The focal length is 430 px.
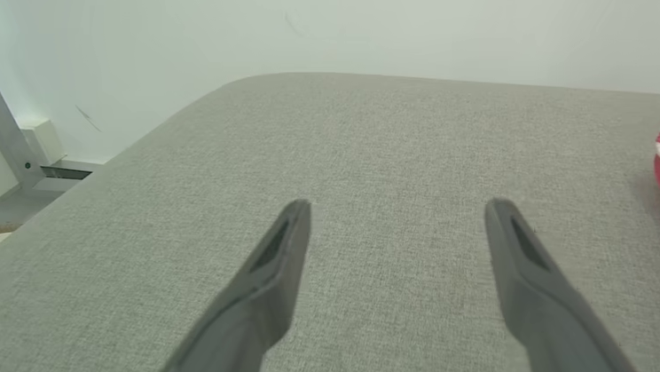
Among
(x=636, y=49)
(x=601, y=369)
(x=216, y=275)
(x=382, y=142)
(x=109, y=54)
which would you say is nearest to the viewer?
(x=601, y=369)

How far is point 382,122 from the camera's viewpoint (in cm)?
39.2

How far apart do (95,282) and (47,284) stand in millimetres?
33

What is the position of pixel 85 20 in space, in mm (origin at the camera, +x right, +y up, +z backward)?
(-420, 286, -810)

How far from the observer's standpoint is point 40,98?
0.939 m

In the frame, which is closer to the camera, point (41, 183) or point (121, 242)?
point (121, 242)

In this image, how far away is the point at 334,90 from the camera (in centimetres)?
48.2

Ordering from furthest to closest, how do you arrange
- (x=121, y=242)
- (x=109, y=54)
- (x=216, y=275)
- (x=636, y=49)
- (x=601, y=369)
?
(x=109, y=54) > (x=636, y=49) > (x=121, y=242) > (x=216, y=275) > (x=601, y=369)

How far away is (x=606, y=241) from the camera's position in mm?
233

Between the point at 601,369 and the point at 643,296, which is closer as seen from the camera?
the point at 601,369

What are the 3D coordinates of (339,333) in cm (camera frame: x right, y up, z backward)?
(0.5, -7.5, -21.8)

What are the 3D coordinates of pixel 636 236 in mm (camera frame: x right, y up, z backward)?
(183, -30, -233)

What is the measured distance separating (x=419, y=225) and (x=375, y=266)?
0.042 m

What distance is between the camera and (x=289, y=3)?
2.227ft

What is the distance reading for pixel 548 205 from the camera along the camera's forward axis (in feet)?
0.865

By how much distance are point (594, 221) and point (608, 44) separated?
44.5 cm

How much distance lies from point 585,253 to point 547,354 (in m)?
0.191

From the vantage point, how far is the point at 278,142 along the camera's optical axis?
38.2cm

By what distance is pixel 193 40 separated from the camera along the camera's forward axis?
763 mm

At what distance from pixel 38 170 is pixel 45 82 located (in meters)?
0.173

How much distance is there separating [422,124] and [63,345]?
0.966 ft

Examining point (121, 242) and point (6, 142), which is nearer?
point (121, 242)

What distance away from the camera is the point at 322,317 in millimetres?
226
